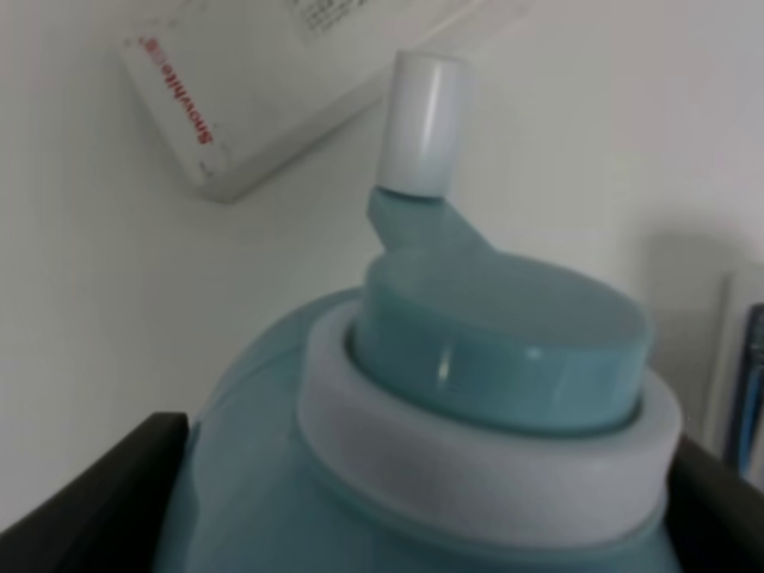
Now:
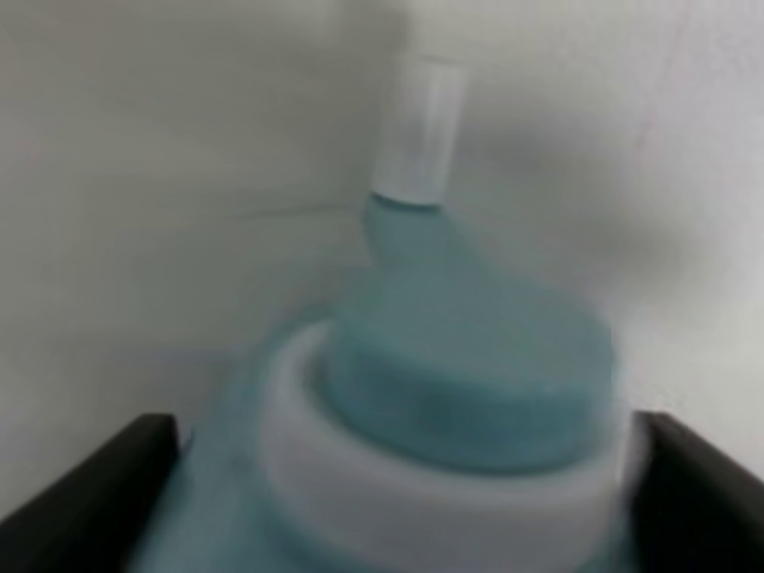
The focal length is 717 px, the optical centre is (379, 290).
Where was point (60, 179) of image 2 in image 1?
[282, 278]
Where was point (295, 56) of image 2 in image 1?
[384, 233]
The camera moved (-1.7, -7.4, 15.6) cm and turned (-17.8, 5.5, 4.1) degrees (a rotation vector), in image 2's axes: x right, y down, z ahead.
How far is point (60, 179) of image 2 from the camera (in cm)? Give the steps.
In image 1: (282, 278)
Lens distortion: small
With the camera's turn undone = (282, 278) rotated by (17.8, -5.5, -4.1) degrees = (194, 54)
Disparity in x = 194 - 60 = 134 px
Pixels from centre = 194 - 379 = -185 px
Depth = (focal length · move right - pixels from centre · move ahead) / disparity = (717 · (-1.7) - (-185) · 15.6) / 134 = (-1218.9 - (-2886)) / 134 = 1667.1 / 134 = 12.4 cm
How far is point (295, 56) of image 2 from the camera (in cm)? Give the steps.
In image 1: (384, 233)
Lens distortion: small
With the camera's turn undone = (384, 233) rotated by (17.8, -5.5, -4.1) degrees = (299, -3)
Disparity in y = -3 - 56 = -59 px
Pixels from centre = -3 - 290 = -293 px
Depth = (focal length · move down - pixels from centre · move ahead) / disparity = (717 · (-7.4) - (-293) · 15.6) / (-59) = (-5305.8 - (-4570.8)) / (-59) = -735 / (-59) = 12.5 cm
